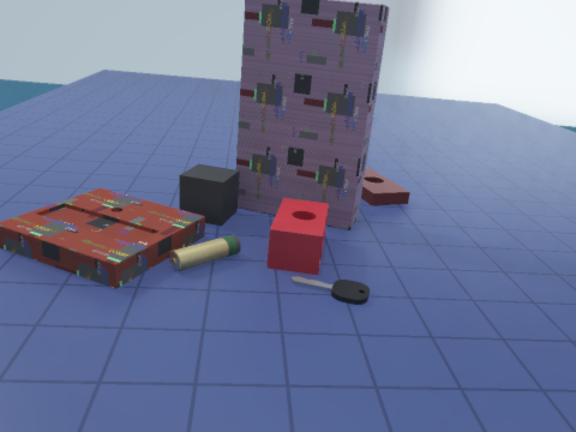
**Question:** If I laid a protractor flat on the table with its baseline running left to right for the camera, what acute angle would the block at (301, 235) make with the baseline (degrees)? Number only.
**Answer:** 82

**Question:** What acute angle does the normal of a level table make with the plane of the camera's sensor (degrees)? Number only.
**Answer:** 21

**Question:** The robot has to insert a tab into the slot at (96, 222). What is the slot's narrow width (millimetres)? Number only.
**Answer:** 26

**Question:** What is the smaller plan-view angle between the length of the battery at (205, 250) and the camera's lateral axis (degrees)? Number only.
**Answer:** 43

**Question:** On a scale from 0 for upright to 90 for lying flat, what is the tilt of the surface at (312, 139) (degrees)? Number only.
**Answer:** 0

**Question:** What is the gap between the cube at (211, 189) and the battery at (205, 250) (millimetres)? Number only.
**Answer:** 44

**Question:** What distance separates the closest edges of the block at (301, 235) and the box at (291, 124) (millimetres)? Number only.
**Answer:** 25

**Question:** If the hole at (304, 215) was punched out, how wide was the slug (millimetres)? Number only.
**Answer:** 18

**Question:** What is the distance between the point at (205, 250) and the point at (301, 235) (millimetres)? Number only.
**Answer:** 66

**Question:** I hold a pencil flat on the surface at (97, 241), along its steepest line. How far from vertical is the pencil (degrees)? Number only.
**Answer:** 88

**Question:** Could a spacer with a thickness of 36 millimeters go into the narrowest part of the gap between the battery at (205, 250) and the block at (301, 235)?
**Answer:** nope

